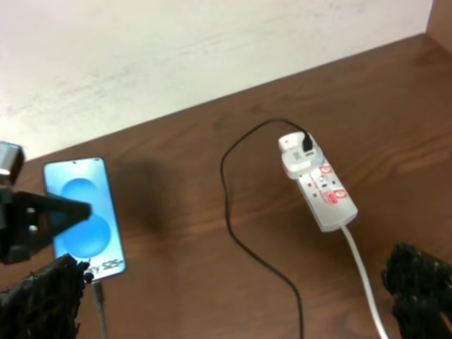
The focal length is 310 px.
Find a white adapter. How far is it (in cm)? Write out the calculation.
Pixel: (308, 169)
Endpoints: (300, 189), (332, 169)
Size in the image = √((332 - 300)² + (189 - 169)²) = 38 px
True size ≈ 7.0 cm
Distance from the camera = focal length × true size / size in the image = 310 × 7.0 / 38 = 57.1 cm
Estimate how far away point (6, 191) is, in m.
0.328
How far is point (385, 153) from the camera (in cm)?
56.3
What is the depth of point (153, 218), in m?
0.589
